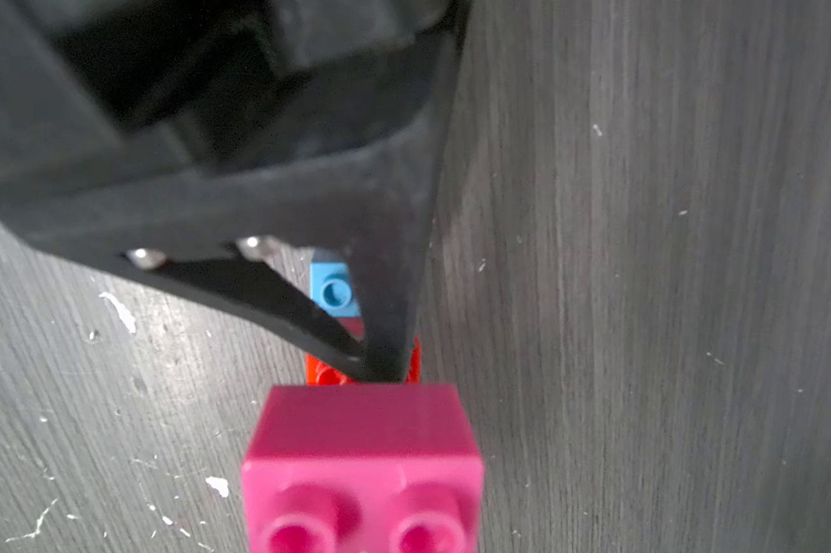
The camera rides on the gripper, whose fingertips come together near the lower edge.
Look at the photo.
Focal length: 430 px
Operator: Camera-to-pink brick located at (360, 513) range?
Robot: 5.8 centimeters
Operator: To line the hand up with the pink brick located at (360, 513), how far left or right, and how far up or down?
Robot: left 0.3 centimeters; up 3.8 centimeters
